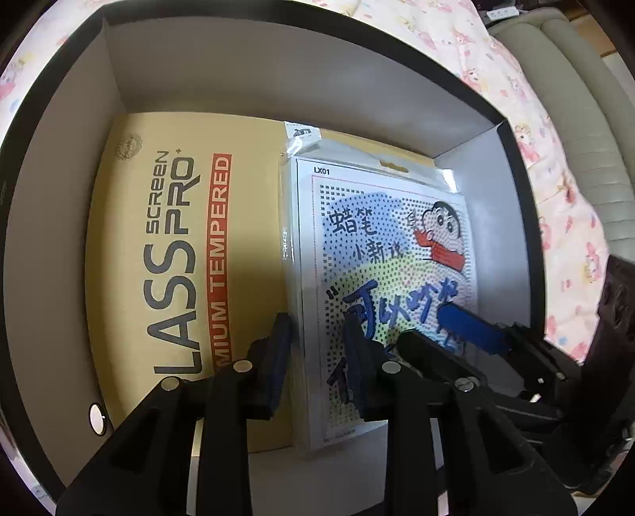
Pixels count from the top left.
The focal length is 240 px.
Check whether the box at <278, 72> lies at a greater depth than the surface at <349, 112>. no
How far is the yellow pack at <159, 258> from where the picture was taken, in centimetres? It's about 9.5 cm away.
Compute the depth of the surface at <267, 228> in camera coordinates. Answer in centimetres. Close to 11.5 cm.
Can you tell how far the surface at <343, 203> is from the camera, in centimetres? The surface at <343, 203> sits about 11.1 cm away.
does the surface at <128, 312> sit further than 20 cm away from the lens no
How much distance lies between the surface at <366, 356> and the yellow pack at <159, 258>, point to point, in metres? The distance is about 0.098 m.
